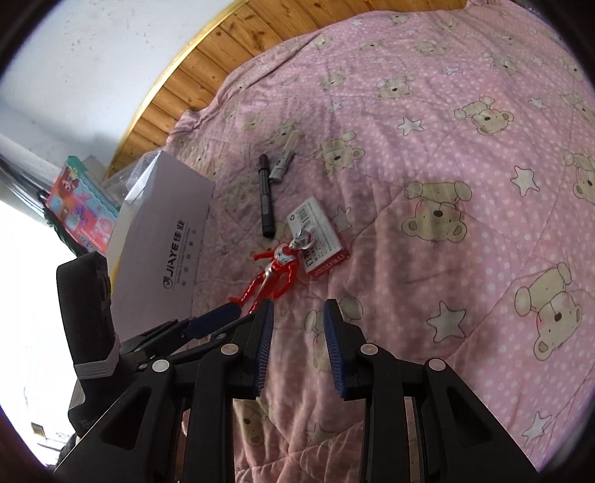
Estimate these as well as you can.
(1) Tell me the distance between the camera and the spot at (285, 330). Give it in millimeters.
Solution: Somewhere near 197 mm.
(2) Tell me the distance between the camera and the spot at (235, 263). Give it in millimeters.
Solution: Somewhere near 272 mm.
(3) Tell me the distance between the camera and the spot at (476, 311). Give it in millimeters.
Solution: Somewhere near 112 mm.
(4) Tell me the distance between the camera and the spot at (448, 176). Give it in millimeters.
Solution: Somewhere near 153 mm.
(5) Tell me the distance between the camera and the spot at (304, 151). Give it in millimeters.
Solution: Somewhere near 273 mm.
